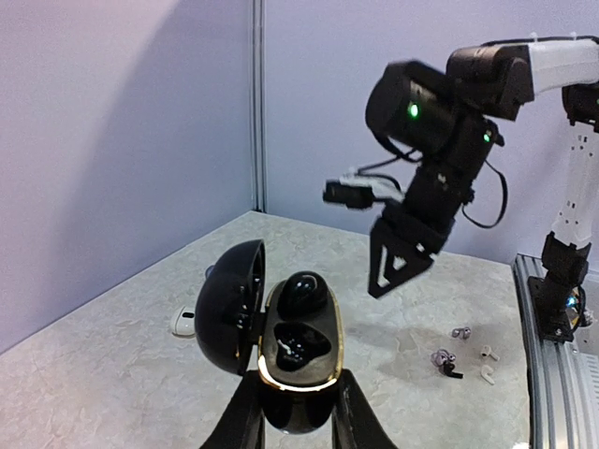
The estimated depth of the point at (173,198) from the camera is 0.670 metres.
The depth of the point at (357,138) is 0.767 metres.
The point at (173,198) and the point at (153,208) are 0.060 metres apart.
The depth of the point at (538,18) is 0.454 metres.
